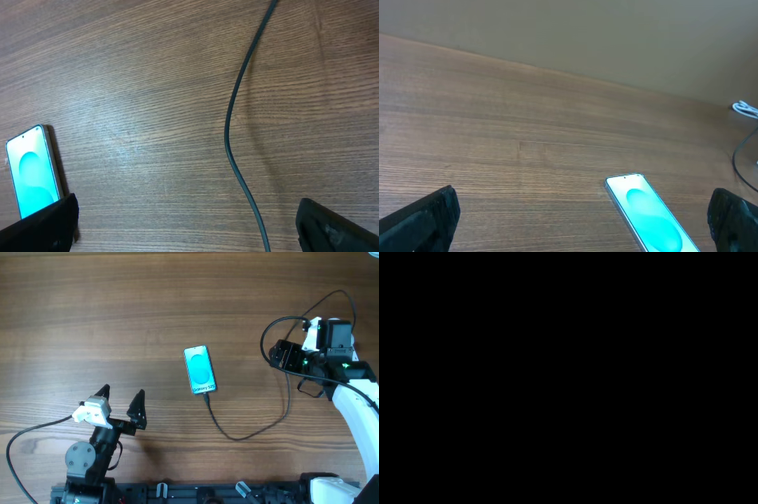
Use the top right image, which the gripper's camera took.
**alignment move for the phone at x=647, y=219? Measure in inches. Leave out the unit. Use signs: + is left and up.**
(-3, -8)

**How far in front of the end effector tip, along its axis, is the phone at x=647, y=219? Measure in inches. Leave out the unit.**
6

